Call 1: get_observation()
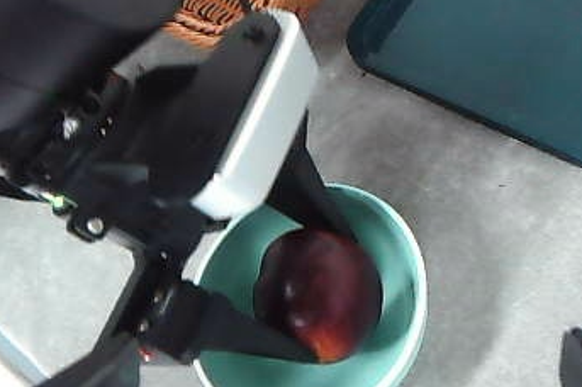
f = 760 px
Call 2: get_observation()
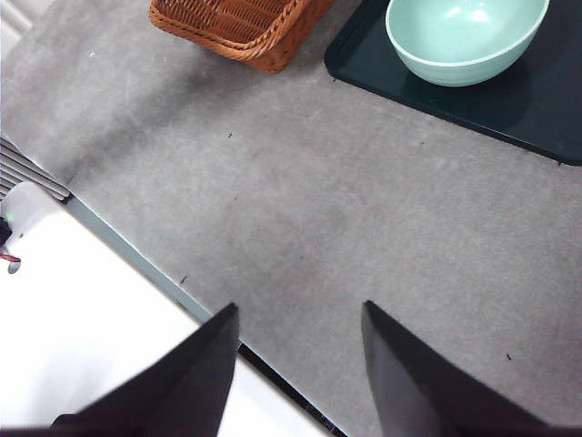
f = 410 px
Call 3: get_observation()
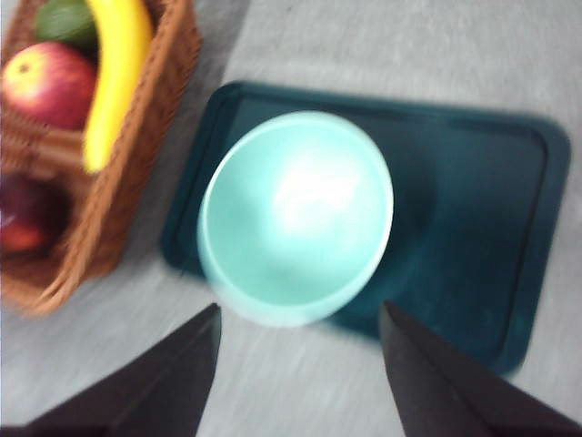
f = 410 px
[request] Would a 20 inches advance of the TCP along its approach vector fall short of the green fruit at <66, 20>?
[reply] no
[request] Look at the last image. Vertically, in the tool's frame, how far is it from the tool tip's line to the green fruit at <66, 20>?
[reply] up: 4 inches
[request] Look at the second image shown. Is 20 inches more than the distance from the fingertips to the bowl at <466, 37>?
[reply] yes
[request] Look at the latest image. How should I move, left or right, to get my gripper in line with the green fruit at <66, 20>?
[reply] left
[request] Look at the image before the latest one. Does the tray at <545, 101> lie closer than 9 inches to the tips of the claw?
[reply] no
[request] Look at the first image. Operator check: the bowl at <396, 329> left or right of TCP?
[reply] right
